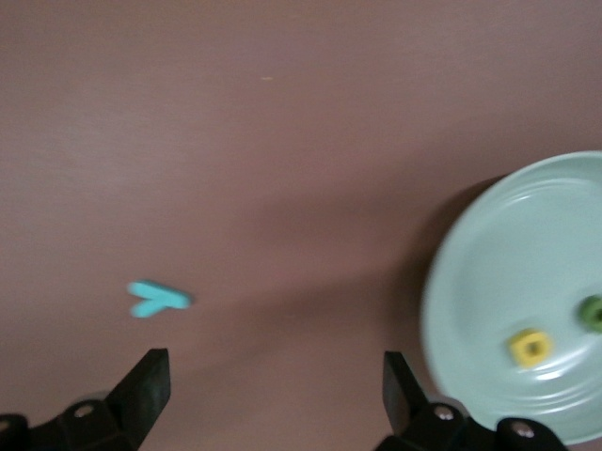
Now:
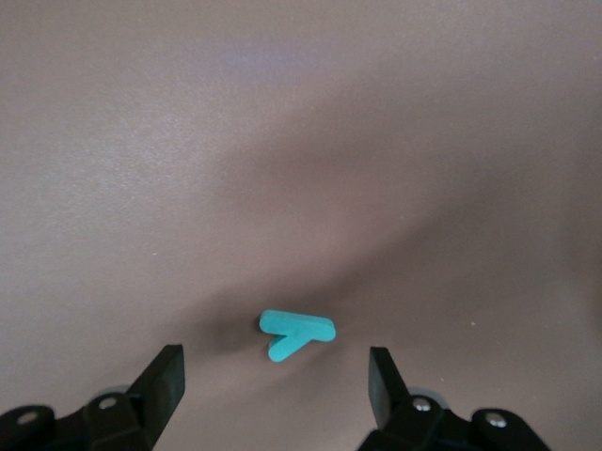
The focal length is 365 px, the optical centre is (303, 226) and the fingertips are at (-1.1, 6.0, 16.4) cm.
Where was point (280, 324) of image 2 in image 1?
[147, 290]
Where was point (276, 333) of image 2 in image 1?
[141, 295]
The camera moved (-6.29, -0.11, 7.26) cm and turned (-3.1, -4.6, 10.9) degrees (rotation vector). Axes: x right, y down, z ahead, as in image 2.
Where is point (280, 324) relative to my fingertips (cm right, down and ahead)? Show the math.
Same point in image 1: (147, 290)
Lens distortion: small
With the camera's turn undone = (147, 290) rotated by (3.1, 4.6, -10.9) degrees = (194, 293)
Shift in x = 194 - 280 = -86 px
Pixels from centre = 194 - 303 = -109 px
Depth = (focal length * move right - pixels from centre * move ahead) / shift = (365 * (-6.29) - (-109) * 7.26) / (-86) = (-2295.85 - (-791.34)) / (-86) = -1504.51 / (-86) = 17.5 cm
Right of the camera = (x - centre x) * depth / focal length = (280 - 303) * 17.5 / 365 = -1.1 cm
Down from the camera = (y - centre y) * depth / focal length = (324 - 226) * 17.5 / 365 = 4.7 cm
Offset = (right, down, depth) - fingertips = (-1.1, 4.7, 17.5) - (-1.1, 6.0, 16.4) = (0.0, -1.3, 1.1) cm
If I closed now, would that point be between the fingertips? maybe
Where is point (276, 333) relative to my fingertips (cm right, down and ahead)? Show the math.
Same point in image 1: (141, 295)
Lens distortion: small
With the camera's turn undone = (141, 295) rotated by (3.1, 4.6, -10.9) degrees = (190, 298)
Shift in x = 190 - 276 = -86 px
Pixels from centre = 190 - 303 = -113 px
Depth = (focal length * move right - pixels from centre * move ahead) / shift = (365 * (-6.29) - (-113) * 7.26) / (-86) = (-2295.85 - (-820.38)) / (-86) = -1475.47 / (-86) = 17.2 cm
Right of the camera = (x - centre x) * depth / focal length = (276 - 303) * 17.2 / 365 = -1.3 cm
Down from the camera = (y - centre y) * depth / focal length = (333 - 226) * 17.2 / 365 = 5.0 cm
Offset = (right, down, depth) - fingertips = (-1.3, 5.0, 17.2) - (-1.1, 6.0, 16.4) = (-0.2, -1.0, 0.8) cm
If I closed now, would that point be between the fingertips? maybe
